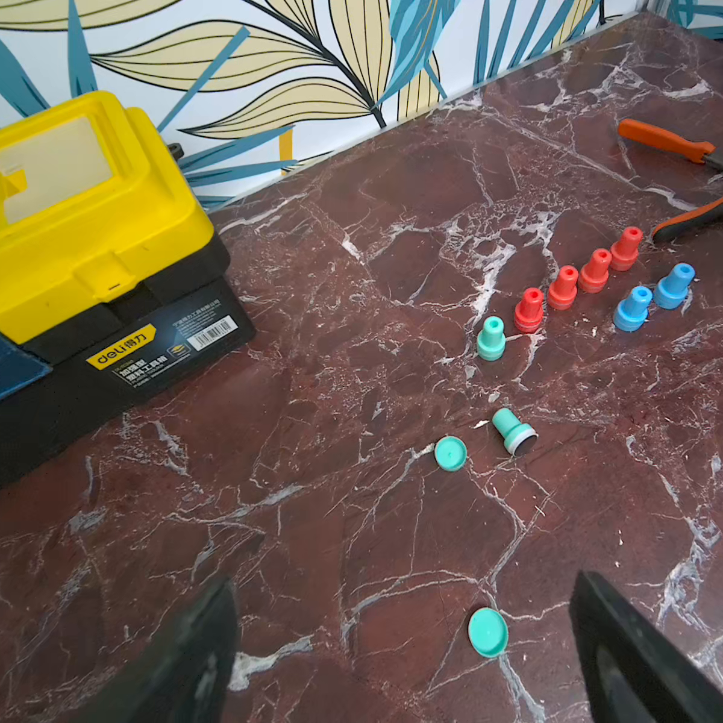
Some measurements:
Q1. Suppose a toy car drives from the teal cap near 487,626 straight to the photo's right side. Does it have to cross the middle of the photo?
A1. No.

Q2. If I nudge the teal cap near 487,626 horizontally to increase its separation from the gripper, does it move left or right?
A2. Right.

